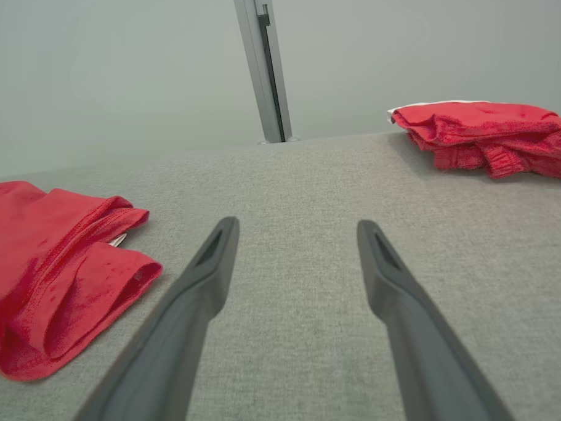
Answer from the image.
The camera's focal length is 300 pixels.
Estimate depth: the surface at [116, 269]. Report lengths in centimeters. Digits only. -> 20.2
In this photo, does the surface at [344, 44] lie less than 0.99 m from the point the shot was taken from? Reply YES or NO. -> YES
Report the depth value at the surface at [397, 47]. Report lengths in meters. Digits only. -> 0.530
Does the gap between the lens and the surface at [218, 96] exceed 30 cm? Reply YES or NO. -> YES
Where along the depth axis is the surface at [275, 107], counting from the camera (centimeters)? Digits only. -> 64.3
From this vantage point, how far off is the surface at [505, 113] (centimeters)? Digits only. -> 27.6
